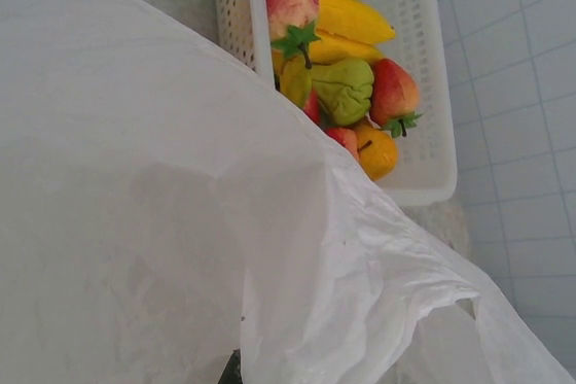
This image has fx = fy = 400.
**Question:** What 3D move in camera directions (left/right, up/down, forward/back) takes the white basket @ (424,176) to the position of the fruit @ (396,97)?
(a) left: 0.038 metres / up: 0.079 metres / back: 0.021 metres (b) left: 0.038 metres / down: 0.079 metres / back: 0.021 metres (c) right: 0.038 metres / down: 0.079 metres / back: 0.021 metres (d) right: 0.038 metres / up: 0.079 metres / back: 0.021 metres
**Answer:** a

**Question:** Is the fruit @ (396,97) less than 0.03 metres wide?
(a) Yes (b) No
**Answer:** b

